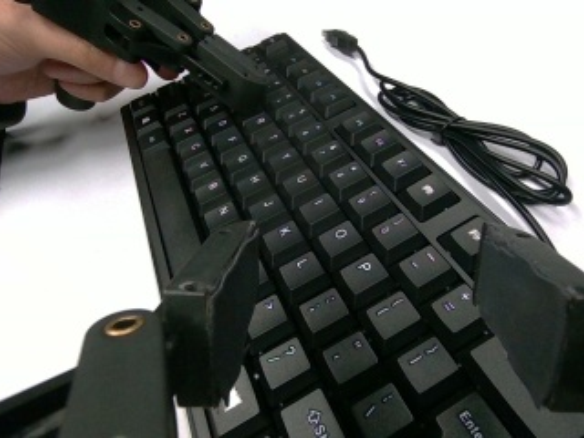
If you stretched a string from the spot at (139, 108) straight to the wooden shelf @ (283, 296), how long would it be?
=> No wooden shelf visible.
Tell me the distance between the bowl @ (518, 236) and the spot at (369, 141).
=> Bowl not found.
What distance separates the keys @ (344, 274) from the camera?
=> 14.2 cm.
